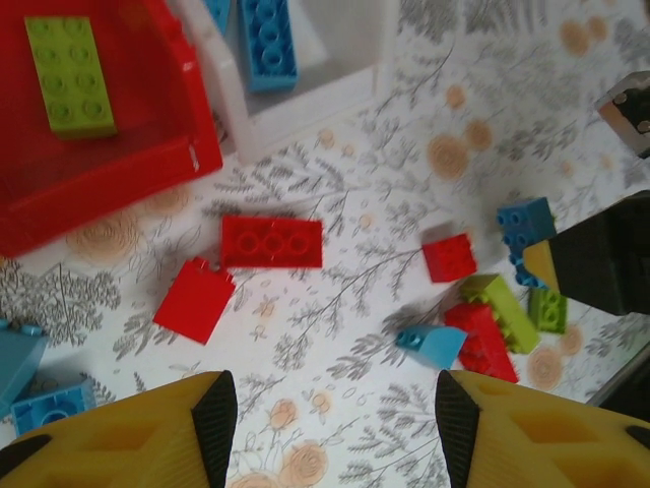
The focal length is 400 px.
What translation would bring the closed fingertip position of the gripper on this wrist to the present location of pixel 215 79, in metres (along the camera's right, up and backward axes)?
(-0.059, 0.117, -0.105)

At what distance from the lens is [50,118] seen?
21.2 centimetres

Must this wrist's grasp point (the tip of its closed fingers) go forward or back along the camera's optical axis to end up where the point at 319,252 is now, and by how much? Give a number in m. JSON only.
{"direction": "forward", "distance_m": 0.164}

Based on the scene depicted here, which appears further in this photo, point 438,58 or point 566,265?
point 438,58

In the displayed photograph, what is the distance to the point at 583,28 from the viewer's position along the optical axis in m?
0.408

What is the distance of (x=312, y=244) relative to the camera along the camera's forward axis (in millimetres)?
258

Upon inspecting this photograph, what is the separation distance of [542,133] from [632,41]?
7.47 inches

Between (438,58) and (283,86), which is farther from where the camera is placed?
(438,58)

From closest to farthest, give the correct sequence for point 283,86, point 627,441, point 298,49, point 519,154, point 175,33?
1. point 627,441
2. point 175,33
3. point 283,86
4. point 298,49
5. point 519,154

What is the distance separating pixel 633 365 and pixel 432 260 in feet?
0.831

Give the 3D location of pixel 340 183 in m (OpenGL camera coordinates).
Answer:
(0.009, 0.045, -0.293)

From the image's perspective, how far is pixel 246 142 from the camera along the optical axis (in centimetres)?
23.0

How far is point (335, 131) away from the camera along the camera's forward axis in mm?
296

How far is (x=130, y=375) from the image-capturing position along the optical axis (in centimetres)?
23.2

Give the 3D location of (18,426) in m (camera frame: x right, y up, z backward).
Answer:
(-0.153, -0.090, -0.194)

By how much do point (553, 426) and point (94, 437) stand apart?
7.8 centimetres

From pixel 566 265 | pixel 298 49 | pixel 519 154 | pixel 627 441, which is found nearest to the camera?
pixel 627 441

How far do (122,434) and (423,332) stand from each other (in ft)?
0.756

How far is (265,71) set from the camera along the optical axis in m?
0.257

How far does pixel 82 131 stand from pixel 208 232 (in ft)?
0.296

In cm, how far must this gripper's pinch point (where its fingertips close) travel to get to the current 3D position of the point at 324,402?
19.2

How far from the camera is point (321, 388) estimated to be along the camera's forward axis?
0.272 m

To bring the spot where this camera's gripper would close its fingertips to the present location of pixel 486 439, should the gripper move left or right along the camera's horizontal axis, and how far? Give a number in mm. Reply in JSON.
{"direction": "right", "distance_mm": 25}

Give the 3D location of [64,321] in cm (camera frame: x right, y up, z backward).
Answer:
(-15.1, -4.4, -22.4)

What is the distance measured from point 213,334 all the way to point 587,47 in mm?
459

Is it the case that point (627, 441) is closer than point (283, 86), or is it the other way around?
point (627, 441)

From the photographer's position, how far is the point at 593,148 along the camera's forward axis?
0.394m
